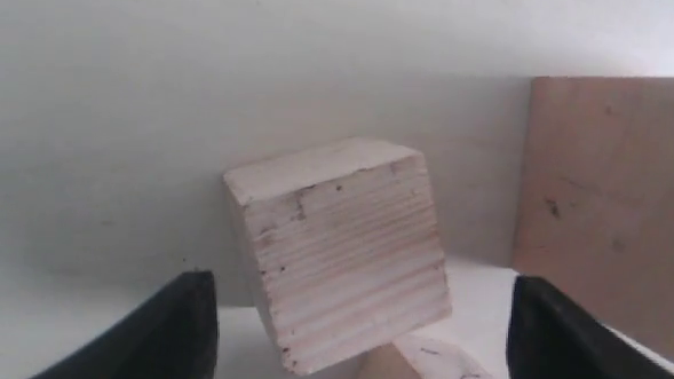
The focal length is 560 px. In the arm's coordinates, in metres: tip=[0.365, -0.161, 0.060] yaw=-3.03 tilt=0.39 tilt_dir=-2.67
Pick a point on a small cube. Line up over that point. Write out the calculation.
Small cube: pixel (337, 222)
Where the gripper would land: (329, 263)
Offset right in the image: about 0.003 m
Offset up in the image: about 0.011 m
Image right, in the arm's axes = (cos(yaw), sin(yaw)) = (cos(-3.03), sin(-3.03)) = (-0.994, -0.111)
Image up, in the arm's axes = (-sin(yaw), cos(yaw)) = (0.111, -0.994)
Move = offset right * image right + offset up * image up = 0.003 * (-0.994, -0.111) + 0.011 * (0.111, -0.994) = (-0.002, -0.011) m
New position = tip + move = (0.365, -0.161) + (-0.002, -0.011) = (0.363, -0.172) m
Distance to move = sqrt((-0.002)^2 + (-0.011)^2) = 0.011 m
Lined up before the move (within 0.02 m)? 0.011 < 0.02, so yes
